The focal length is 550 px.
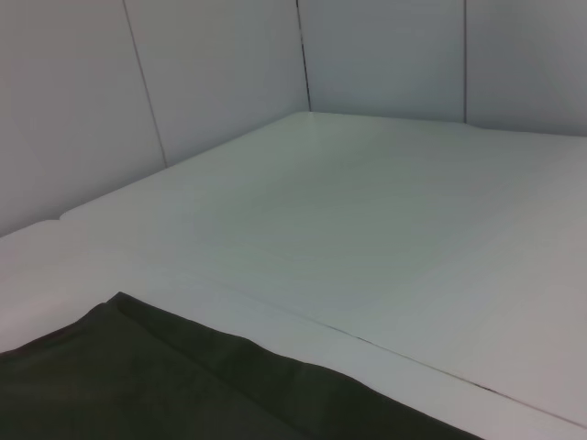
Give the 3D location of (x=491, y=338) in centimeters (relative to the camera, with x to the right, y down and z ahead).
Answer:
(15.7, 9.6, 45.6)

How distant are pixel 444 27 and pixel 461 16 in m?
0.036

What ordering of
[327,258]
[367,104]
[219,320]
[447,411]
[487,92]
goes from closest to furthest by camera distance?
[447,411] < [219,320] < [327,258] < [487,92] < [367,104]

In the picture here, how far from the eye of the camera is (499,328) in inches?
18.35

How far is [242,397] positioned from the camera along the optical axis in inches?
17.01

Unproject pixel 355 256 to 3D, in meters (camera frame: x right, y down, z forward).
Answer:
(0.062, 0.038, 0.610)

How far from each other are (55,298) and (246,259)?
0.215 meters

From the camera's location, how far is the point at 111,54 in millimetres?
880

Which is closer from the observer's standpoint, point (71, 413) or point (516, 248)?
point (71, 413)

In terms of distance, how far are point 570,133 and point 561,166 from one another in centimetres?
13.2

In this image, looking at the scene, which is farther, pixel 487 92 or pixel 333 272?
pixel 487 92

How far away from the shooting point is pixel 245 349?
0.486 metres

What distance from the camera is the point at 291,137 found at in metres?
1.063

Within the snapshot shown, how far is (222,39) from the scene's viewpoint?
1020 millimetres

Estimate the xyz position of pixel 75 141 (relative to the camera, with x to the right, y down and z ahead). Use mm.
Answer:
(-349, -125, 875)

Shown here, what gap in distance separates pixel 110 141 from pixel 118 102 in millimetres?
65

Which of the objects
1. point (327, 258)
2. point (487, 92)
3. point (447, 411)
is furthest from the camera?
point (487, 92)

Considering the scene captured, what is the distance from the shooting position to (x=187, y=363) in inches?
18.89

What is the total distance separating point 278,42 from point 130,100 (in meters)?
0.344

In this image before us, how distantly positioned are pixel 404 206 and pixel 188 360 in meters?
0.351

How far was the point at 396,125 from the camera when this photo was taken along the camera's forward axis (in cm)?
103.1

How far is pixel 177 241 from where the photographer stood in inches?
28.03
